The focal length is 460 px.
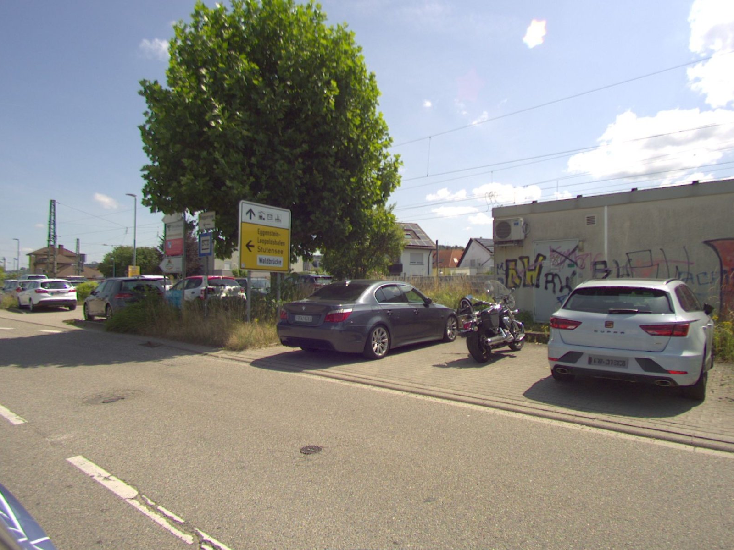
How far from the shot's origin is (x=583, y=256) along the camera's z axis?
11.8 metres

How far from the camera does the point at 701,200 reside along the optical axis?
33.5ft

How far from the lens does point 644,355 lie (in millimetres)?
5045

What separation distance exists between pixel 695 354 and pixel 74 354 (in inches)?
414

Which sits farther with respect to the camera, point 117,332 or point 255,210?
point 117,332

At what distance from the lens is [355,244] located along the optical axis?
1289cm

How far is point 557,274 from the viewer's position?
485 inches

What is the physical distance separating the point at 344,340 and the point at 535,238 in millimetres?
7495

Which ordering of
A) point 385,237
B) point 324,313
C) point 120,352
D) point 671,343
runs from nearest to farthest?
point 671,343 < point 324,313 < point 120,352 < point 385,237

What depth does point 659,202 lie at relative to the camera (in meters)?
10.7

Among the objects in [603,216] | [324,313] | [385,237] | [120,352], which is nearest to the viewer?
[324,313]

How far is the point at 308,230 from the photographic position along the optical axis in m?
12.4

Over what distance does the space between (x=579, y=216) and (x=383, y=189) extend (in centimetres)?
533

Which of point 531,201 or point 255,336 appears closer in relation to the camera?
point 255,336

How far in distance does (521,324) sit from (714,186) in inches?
220

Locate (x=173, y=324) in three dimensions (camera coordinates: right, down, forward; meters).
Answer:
(-4.90, 1.23, 11.59)

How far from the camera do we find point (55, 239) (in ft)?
175

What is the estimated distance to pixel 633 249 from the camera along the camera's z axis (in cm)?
1107

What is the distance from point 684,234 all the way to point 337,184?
8.17m

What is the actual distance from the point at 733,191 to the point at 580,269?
11.5ft

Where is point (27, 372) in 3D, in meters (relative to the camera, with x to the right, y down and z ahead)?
(-5.55, 1.55, 7.46)

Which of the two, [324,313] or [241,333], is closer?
[324,313]

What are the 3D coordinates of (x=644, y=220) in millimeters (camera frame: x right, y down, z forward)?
(6620, -1273, 10948)
